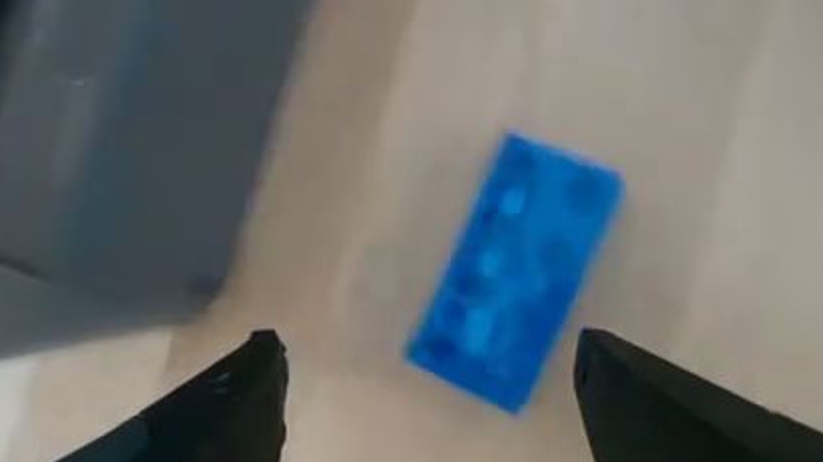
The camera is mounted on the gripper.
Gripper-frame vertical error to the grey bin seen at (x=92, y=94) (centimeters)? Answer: 3.4 cm up
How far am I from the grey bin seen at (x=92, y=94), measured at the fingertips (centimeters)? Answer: roughly 17.1 cm
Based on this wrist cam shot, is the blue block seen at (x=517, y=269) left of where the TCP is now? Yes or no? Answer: no
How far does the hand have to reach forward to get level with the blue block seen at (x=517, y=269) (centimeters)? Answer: roughly 4.8 cm
